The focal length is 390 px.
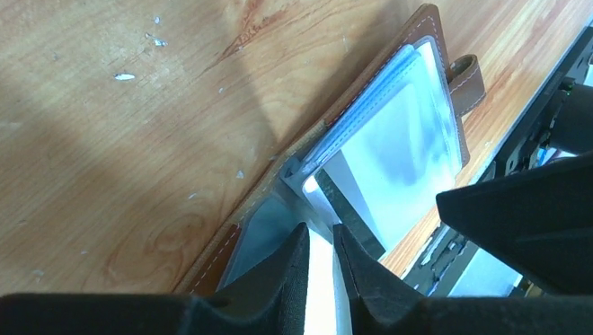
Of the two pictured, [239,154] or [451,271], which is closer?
[239,154]

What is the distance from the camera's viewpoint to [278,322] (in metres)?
0.074

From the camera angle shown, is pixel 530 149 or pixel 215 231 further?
pixel 530 149

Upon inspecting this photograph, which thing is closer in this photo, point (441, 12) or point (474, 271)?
point (441, 12)

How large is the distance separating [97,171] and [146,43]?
3.1 centimetres

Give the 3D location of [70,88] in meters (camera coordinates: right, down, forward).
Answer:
(-0.046, -0.016, 0.081)

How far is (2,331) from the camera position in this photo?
0.034 m

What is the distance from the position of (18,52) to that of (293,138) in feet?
0.256

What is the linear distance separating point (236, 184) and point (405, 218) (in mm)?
98

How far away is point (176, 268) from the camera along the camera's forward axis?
0.387 ft

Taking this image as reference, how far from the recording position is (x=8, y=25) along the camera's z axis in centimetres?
7.1

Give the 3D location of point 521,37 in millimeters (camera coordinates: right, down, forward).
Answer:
(149, -87, 249)

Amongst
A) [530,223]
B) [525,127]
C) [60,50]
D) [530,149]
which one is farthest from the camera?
[530,149]

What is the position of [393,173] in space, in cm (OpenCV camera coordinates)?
(4.2, 0.3, 16.5)

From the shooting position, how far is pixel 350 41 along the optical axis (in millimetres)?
135

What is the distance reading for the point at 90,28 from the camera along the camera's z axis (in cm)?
8.0

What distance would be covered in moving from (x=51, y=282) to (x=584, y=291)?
15.7 cm

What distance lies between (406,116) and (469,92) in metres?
0.051

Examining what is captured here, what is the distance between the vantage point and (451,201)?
0.158 meters

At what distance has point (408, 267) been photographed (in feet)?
0.850

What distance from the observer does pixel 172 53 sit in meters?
0.093

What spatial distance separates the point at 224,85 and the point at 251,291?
5.5 centimetres

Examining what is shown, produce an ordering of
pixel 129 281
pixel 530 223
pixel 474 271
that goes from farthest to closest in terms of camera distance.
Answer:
1. pixel 474 271
2. pixel 530 223
3. pixel 129 281
